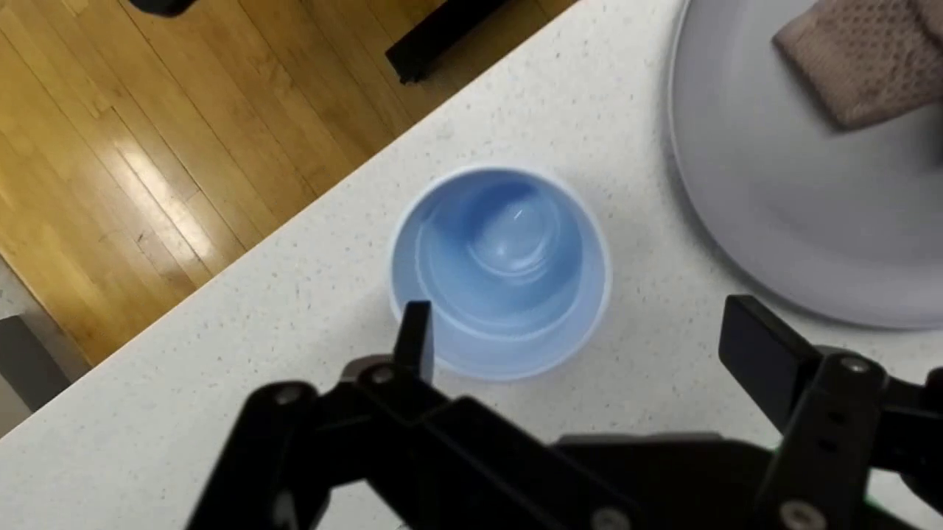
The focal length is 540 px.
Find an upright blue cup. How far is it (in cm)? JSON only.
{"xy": [501, 273], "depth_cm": 33.7}
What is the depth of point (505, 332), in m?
0.26
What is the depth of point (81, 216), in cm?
135.2
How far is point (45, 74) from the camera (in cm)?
127.4
